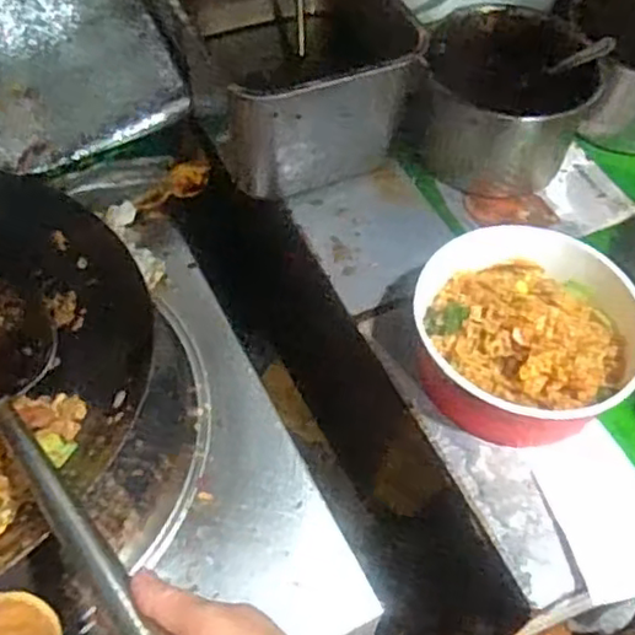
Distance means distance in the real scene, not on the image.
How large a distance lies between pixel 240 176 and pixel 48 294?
0.192 m

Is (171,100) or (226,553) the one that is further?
(171,100)

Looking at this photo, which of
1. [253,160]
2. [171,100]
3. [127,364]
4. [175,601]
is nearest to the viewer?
[175,601]

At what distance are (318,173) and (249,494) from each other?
275mm

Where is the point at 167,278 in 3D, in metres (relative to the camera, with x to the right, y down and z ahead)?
(-0.145, -0.038, 0.761)

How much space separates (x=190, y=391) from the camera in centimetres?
68.8

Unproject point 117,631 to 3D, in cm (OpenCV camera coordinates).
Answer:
(-9.7, 15.3, 38.6)

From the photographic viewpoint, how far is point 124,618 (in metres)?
0.385

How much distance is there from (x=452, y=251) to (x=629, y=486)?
0.207 m

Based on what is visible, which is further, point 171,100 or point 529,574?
point 171,100

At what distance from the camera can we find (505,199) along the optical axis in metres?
0.691

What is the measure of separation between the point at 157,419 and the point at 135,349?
0.060 metres

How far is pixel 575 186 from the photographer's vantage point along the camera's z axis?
709 millimetres

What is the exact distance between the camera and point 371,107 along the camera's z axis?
642mm

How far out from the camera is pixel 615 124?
0.725 metres

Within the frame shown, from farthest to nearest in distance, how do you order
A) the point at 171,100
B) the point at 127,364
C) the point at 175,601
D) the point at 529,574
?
the point at 171,100 → the point at 127,364 → the point at 529,574 → the point at 175,601

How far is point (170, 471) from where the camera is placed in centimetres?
61.9

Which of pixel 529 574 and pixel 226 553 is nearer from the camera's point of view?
pixel 529 574

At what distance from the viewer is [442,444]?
1.791 feet

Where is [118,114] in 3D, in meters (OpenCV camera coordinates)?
(-0.201, -0.205, 0.793)

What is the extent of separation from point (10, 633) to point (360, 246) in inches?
15.18

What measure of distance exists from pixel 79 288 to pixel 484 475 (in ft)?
1.187

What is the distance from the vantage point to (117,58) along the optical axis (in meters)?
0.832
